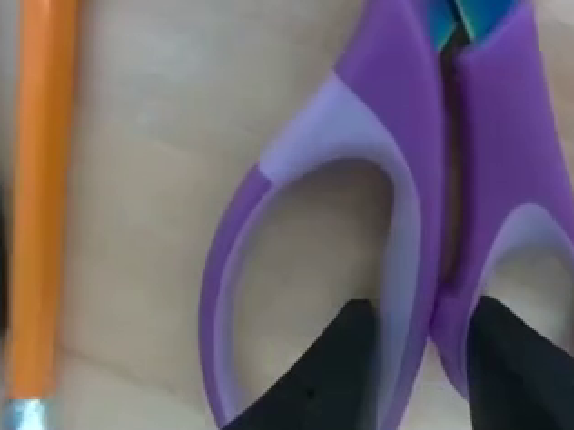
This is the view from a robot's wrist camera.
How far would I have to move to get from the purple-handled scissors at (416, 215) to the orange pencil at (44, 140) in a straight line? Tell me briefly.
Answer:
Estimated: 5.4 cm.
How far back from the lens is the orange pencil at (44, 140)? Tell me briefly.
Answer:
Around 9.0 cm.
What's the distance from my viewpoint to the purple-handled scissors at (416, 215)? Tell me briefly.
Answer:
8.6 cm or so.
